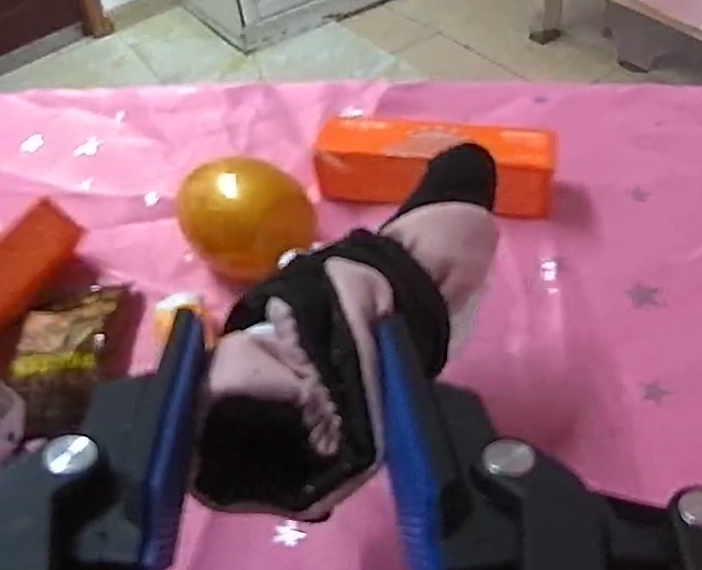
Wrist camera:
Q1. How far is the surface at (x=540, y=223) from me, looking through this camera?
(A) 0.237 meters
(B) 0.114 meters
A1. A

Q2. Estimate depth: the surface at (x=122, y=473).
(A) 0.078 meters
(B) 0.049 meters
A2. A

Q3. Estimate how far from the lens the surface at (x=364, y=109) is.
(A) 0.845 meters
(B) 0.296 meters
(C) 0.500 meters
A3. B

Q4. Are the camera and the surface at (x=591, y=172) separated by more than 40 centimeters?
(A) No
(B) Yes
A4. A

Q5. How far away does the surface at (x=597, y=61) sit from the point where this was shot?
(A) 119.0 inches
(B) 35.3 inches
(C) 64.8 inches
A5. C

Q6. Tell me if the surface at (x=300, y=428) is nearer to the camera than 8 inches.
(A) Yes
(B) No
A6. A

